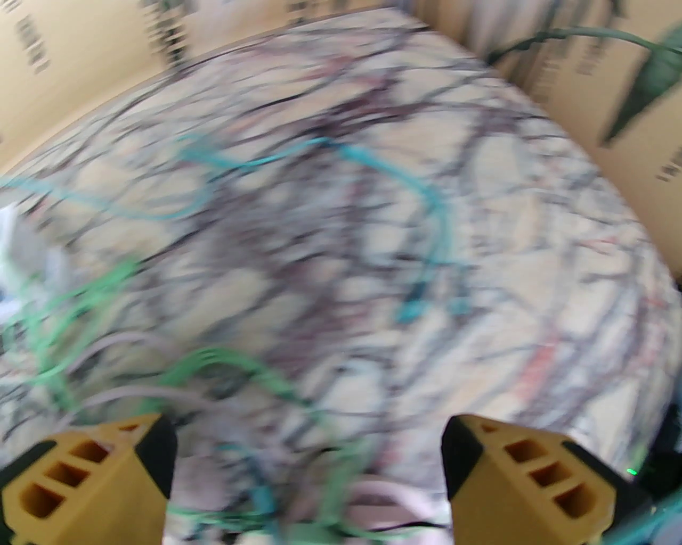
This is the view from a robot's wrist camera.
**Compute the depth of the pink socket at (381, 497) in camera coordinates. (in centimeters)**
Approximately 19.4 cm.

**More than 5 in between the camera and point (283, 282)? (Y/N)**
Y.

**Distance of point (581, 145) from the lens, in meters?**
That's 0.388 m.

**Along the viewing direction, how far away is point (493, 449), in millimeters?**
Looks like 65 mm.

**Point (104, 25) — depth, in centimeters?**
Approximately 28.1 cm.

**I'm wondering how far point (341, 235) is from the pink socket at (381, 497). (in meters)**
approx 0.198 m

